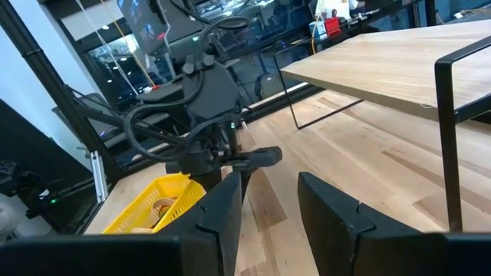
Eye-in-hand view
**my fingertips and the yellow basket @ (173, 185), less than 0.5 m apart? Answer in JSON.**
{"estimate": true}

